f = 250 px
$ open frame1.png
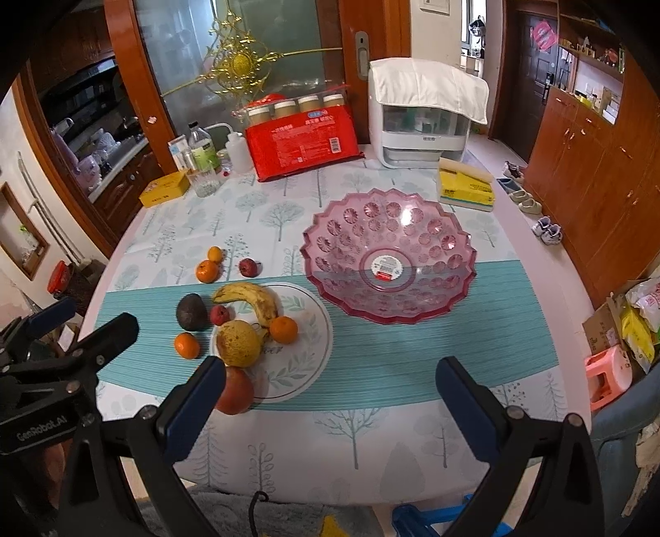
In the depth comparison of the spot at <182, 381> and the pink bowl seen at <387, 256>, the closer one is the spot at <182, 381>.
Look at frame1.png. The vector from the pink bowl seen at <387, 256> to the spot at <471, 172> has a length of 11.8 inches.
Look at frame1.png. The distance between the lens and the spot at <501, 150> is 83.9 inches.
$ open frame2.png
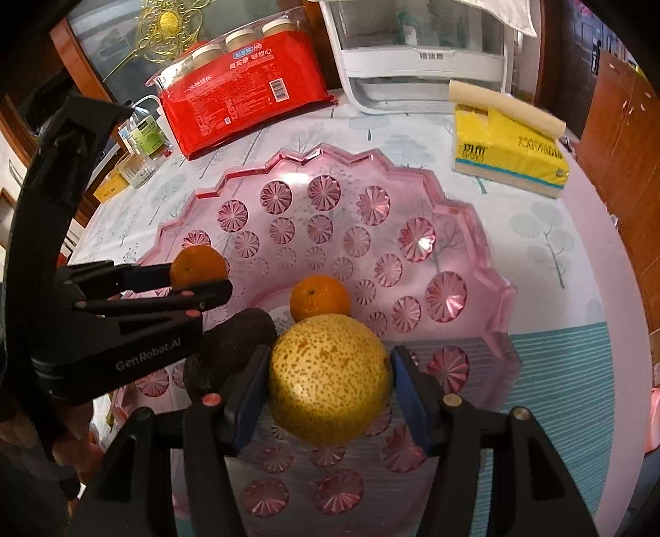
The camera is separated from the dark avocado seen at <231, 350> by 5.5 inches.
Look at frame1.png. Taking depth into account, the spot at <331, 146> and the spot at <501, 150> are 109.3 inches apart.
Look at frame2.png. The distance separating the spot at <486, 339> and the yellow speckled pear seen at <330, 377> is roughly 3.0 inches.
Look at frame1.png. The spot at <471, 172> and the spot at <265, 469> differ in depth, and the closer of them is the spot at <265, 469>.
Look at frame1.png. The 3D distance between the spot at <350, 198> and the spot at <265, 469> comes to 18.3 inches.
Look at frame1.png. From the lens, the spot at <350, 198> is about 17.7 inches away.
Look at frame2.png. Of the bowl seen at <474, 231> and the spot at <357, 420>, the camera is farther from the bowl seen at <474, 231>.
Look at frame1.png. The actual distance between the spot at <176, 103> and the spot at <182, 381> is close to 32.8 inches.
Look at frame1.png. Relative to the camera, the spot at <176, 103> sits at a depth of 21.9 inches.
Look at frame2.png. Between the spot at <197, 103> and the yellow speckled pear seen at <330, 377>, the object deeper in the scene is the spot at <197, 103>.
